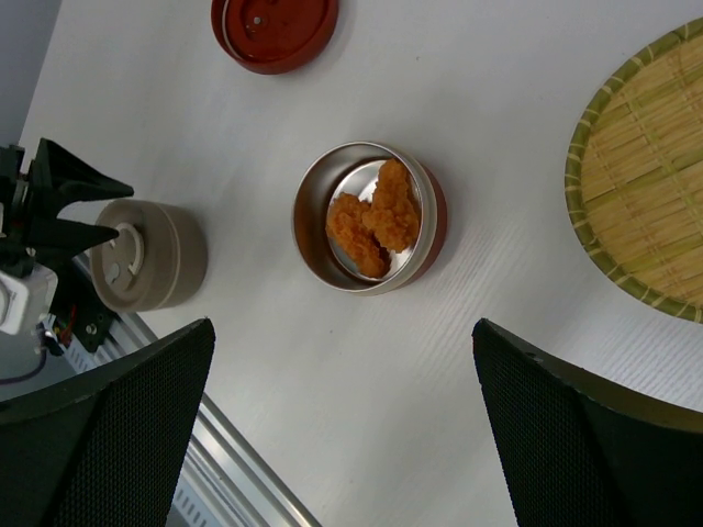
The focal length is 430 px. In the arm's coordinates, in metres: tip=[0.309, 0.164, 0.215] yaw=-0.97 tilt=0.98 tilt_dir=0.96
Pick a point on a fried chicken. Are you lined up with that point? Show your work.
Fried chicken: pixel (347, 231)
Going straight down, the gripper lands at: (466, 298)
Offset right in the picture: about -0.080 m
Offset up in the picture: about 0.051 m
Picture right, in the arm's axes = (cos(yaw), sin(yaw)) = (cos(-0.97), sin(-0.97)) = (0.565, -0.825)
Picture up, in the arm's axes = (-sin(yaw), cos(yaw)) = (0.825, 0.565)
Move = offset right * picture right + offset up * picture up = -0.080 * (0.565, -0.825) + 0.051 * (0.825, 0.565) = (-0.003, 0.095) m
Goal = tip + move = (0.309, 0.164) + (-0.003, 0.095) = (0.306, 0.259) m
Distance to move = sqrt((-0.003)^2 + 0.095^2) = 0.095 m
Lined up (within 0.02 m)? 0.095 >= 0.02, so no
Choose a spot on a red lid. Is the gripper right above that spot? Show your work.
Red lid: pixel (271, 37)
Going straight down, the gripper lands at: (466, 298)
Offset right in the picture: about -0.167 m
Offset up in the picture: about 0.232 m
Picture right, in the arm's axes = (cos(yaw), sin(yaw)) = (cos(-0.97), sin(-0.97)) = (0.565, -0.825)
Picture up, in the arm's axes = (-sin(yaw), cos(yaw)) = (0.825, 0.565)
Move = offset right * picture right + offset up * picture up = -0.167 * (0.565, -0.825) + 0.232 * (0.825, 0.565) = (0.097, 0.269) m
Goal = tip + move = (0.309, 0.164) + (0.097, 0.269) = (0.406, 0.433) m
Distance to move = sqrt(0.097^2 + 0.269^2) = 0.286 m
Lined up (within 0.02 m)? 0.286 >= 0.02, so no
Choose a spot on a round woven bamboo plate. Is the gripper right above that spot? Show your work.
Round woven bamboo plate: pixel (633, 181)
Going straight down, the gripper lands at: (466, 298)
Offset right in the picture: about 0.107 m
Offset up in the picture: about 0.077 m
Picture right, in the arm's axes = (cos(yaw), sin(yaw)) = (cos(-0.97), sin(-0.97)) = (0.565, -0.825)
Picture up, in the arm's axes = (-sin(yaw), cos(yaw)) = (0.825, 0.565)
Move = offset right * picture right + offset up * picture up = 0.107 * (0.565, -0.825) + 0.077 * (0.825, 0.565) = (0.124, -0.045) m
Goal = tip + move = (0.309, 0.164) + (0.124, -0.045) = (0.433, 0.119) m
Distance to move = sqrt(0.124^2 + (-0.045)^2) = 0.132 m
Lined up (within 0.02 m)? 0.132 >= 0.02, so no
